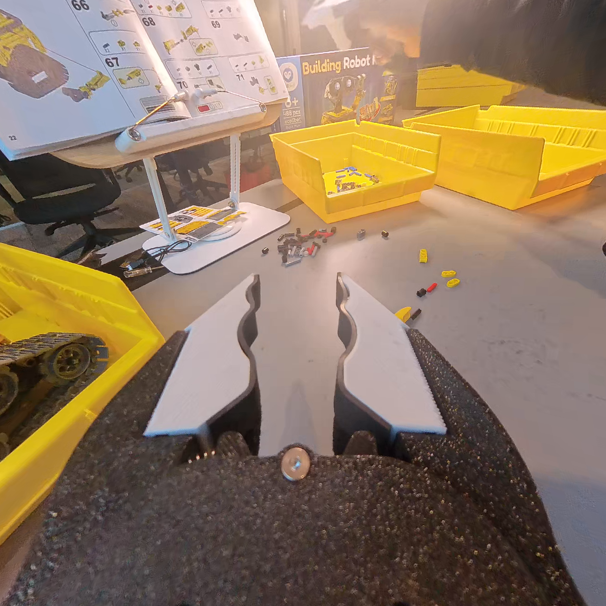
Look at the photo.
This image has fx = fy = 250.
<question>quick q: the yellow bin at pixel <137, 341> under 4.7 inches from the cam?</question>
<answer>No</answer>
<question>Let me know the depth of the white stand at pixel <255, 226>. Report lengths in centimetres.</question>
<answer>44.9 centimetres.</answer>
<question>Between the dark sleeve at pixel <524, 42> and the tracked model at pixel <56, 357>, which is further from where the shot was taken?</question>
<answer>The dark sleeve lies farther out.</answer>
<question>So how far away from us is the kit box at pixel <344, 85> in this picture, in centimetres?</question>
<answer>57.2 centimetres or so.</answer>
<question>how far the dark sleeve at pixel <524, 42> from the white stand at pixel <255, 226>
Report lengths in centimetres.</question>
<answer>It's about 39.1 centimetres.</answer>
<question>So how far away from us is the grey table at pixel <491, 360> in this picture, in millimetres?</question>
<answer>Depth: 217 millimetres.</answer>
